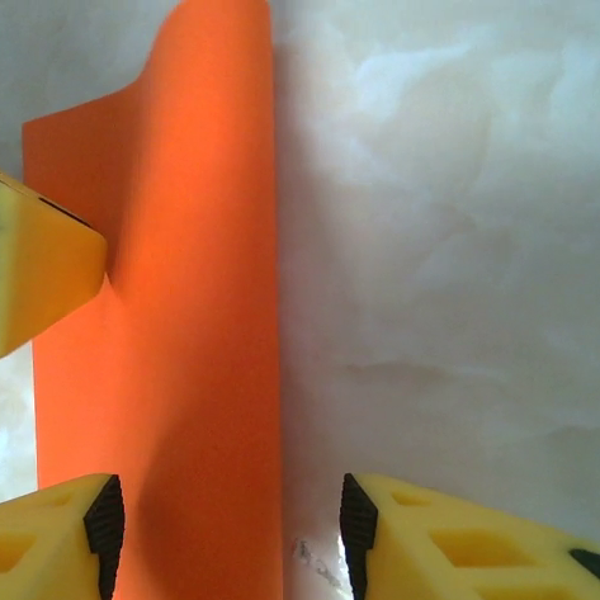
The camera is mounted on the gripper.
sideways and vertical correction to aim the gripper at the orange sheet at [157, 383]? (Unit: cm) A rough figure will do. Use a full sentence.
The in-plane displacement between the gripper axis and the orange sheet amounts to 2 cm left and 1 cm up.
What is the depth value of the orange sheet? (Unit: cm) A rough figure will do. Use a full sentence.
Measured from the camera, the orange sheet is 12 cm away.
